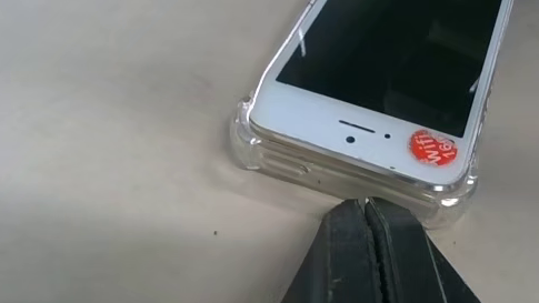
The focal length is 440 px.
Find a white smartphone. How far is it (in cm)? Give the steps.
Location: (378, 81)
Edge pixels: (306, 11), (494, 64)
Span in the image = √((494 - 306)² + (64 - 11)²) = 195 px
Actual span ≈ 5.5 cm
Depth = focal length × actual span / span in the image = 440 × 5.5 / 195 = 12.4 cm
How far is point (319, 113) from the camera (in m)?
0.106
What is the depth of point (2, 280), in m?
0.091
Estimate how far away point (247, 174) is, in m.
0.112
